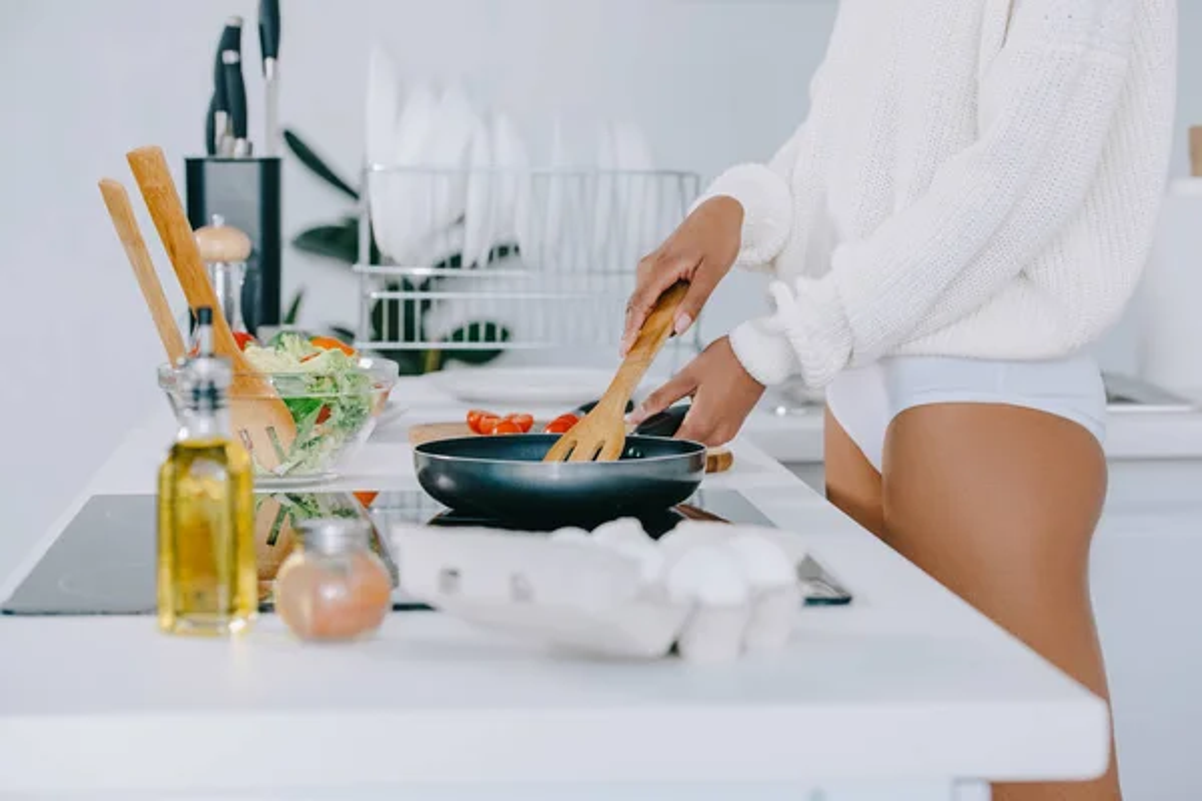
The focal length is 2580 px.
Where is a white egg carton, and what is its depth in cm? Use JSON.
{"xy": [610, 585], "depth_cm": 164.5}
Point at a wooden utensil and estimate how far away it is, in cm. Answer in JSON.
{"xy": [191, 275], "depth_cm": 224.7}
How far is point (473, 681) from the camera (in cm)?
169.3
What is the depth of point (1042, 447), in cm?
232.9
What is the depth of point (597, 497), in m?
2.04
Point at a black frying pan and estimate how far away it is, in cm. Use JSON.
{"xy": [561, 483], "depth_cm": 202.6}
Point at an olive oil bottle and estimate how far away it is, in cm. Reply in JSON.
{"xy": [207, 509], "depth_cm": 175.2}
